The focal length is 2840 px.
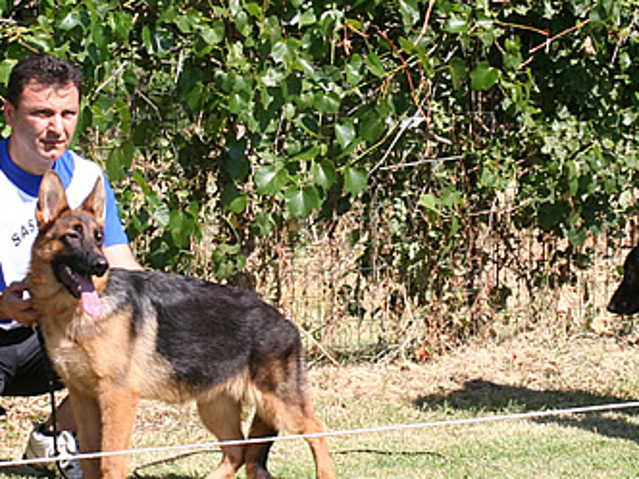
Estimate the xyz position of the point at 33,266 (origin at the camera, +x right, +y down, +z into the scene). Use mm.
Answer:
(-1120, 105, 11160)

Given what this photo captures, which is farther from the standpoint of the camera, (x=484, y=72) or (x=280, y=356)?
(x=484, y=72)

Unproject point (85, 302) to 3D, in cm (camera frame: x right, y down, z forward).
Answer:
(-91, 25, 1113)

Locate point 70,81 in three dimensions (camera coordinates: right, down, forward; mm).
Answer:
(-1023, -648, 11671)

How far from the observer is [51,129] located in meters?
11.6

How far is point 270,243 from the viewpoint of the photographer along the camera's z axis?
53.0 feet

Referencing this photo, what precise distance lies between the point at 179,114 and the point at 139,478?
10.1ft

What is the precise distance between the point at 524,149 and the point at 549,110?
0.99ft

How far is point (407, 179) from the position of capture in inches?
656

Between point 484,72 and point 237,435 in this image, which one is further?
point 484,72

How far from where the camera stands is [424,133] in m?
16.5

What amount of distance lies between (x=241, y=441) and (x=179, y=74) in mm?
3497

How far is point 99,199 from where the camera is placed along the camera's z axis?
37.4ft

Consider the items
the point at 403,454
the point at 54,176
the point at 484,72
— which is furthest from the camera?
the point at 484,72

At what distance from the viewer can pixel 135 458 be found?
1348 cm

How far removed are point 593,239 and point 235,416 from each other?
535 cm

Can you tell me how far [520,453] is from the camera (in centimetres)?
1337

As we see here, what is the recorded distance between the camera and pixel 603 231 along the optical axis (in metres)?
17.5

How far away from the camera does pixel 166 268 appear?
600 inches

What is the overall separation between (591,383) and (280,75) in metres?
2.99

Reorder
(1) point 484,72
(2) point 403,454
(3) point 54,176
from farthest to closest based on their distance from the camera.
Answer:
1. (1) point 484,72
2. (2) point 403,454
3. (3) point 54,176

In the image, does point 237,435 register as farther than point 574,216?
No

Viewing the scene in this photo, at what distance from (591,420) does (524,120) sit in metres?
2.34
